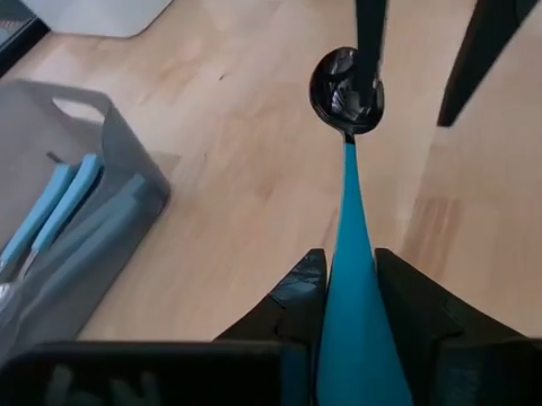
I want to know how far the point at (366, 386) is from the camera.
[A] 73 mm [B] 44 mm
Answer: [A] 73 mm
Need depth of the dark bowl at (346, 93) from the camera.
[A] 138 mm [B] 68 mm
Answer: [A] 138 mm
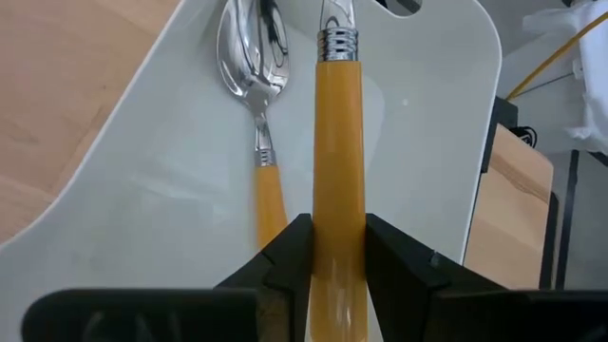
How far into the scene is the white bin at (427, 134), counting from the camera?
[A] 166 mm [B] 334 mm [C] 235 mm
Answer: [A] 166 mm
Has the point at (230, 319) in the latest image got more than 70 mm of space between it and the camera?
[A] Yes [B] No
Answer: [B] No
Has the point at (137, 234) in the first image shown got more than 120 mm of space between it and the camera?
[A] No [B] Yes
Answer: [B] Yes
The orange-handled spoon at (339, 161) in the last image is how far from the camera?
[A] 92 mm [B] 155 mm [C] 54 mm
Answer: [A] 92 mm
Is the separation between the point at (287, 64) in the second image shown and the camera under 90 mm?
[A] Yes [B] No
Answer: [B] No
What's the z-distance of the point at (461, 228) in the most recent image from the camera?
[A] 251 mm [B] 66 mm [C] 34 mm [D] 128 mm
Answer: [D] 128 mm
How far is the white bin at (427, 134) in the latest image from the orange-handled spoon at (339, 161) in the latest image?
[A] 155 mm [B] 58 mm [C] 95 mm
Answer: [C] 95 mm
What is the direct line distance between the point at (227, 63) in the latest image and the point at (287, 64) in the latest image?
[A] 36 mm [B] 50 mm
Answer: [A] 36 mm
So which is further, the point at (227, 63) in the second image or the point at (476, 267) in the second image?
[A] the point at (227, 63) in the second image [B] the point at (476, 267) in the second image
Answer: [B] the point at (476, 267) in the second image
